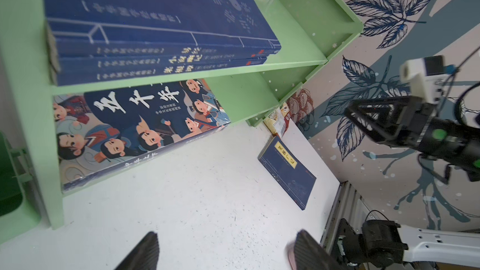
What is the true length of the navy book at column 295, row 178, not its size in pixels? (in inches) Roughly 7.5 in.
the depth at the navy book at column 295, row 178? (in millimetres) The camera is 583 mm from the navy book at column 295, row 178.
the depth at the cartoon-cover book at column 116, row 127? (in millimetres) Approximately 217 mm.
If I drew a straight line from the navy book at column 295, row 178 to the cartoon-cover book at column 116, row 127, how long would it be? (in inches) About 20.4 in apart.
